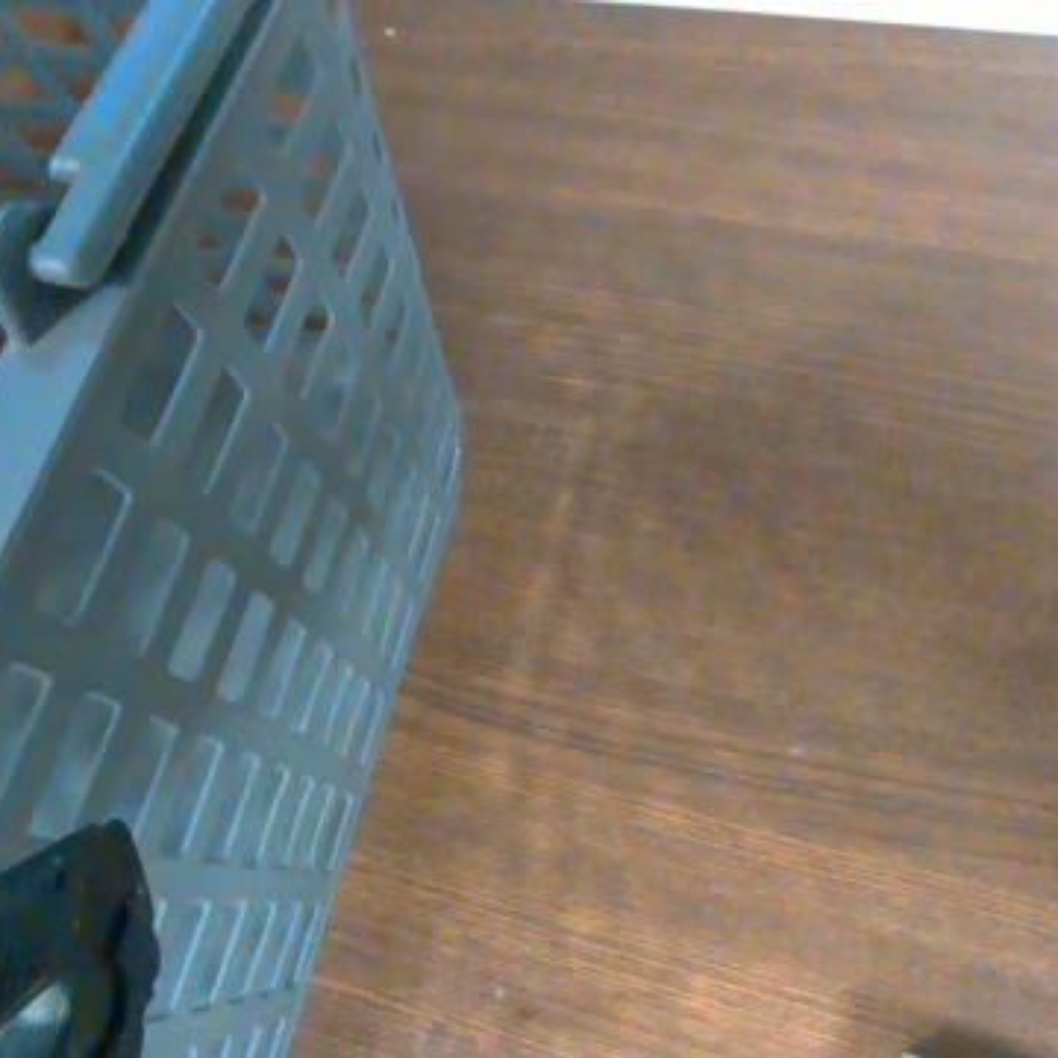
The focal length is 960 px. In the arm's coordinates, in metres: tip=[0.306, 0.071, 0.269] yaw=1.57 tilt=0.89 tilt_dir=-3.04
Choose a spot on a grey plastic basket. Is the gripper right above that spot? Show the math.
Grey plastic basket: at (121, 656)
Going straight down, the gripper lands at: (714, 942)
Gap right in the image ≈ -0.108 m
Gap up in the image ≈ 0.046 m
Image right, in the arm's axes = (cos(yaw), sin(yaw)) = (cos(1.57), sin(1.57)) = (0.001, 1.000)
Image up, in the arm's axes = (-sin(yaw), cos(yaw)) = (-1.000, 0.001)
Move = gap right × image right + gap up × image up = -0.108 × (0.001, 1.000) + 0.046 × (-1.000, 0.001) = (-0.046, -0.108) m
Target = tip + move = (0.306, 0.071) + (-0.046, -0.108) = (0.260, -0.037) m
Distance to move = √((-0.046)² + (-0.108)²) = 0.117 m
Lined up (within 0.02 m)? 0.117 ≥ 0.02, so no
